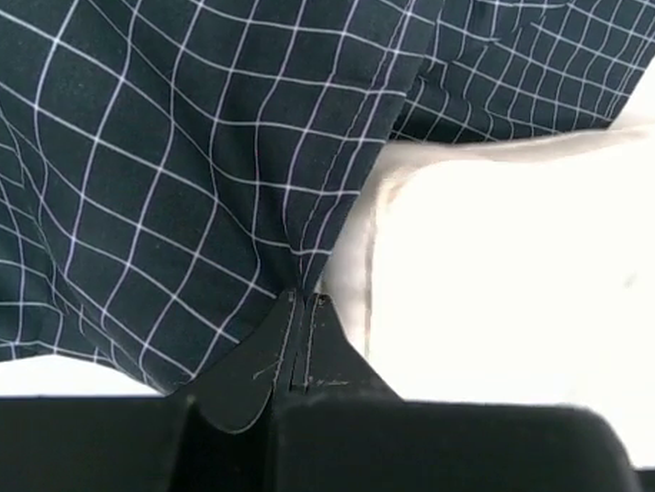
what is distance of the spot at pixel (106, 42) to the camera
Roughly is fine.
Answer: 15 cm
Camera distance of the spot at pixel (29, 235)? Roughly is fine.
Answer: 20 cm
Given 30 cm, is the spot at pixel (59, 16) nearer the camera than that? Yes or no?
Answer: yes
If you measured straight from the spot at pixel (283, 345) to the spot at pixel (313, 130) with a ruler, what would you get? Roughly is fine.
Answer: 8 cm
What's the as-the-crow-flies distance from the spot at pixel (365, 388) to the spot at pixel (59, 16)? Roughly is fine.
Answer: 13 cm
